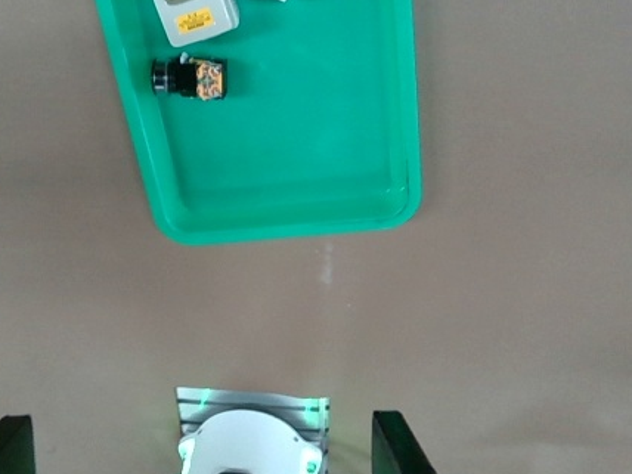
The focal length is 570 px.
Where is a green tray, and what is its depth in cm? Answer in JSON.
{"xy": [268, 164], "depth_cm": 56.9}
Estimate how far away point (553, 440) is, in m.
0.68
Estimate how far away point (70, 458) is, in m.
0.82
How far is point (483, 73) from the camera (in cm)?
49.9
